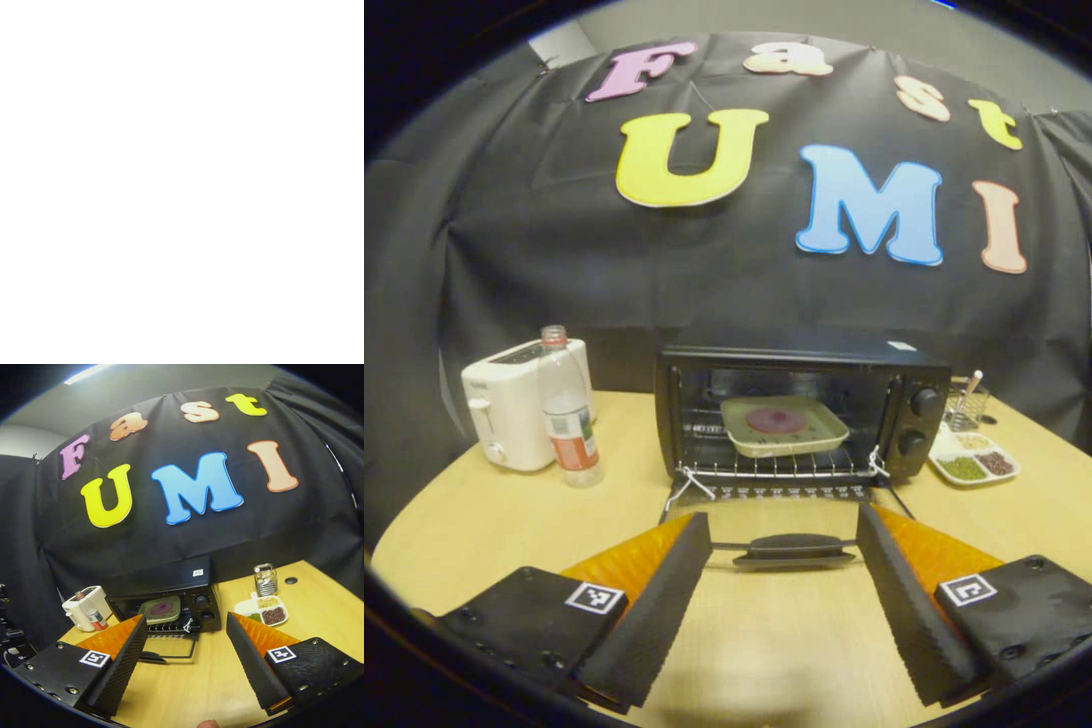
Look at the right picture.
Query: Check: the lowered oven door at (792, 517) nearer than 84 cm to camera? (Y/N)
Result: Y
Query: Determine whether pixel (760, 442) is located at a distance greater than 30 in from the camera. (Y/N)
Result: N
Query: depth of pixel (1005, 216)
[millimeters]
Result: It's roughly 565 mm from the lens.
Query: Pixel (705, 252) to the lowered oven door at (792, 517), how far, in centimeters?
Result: About 59 cm.
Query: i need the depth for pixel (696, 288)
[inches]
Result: Around 27 in.
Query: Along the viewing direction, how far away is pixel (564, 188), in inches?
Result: Maybe 24 in.
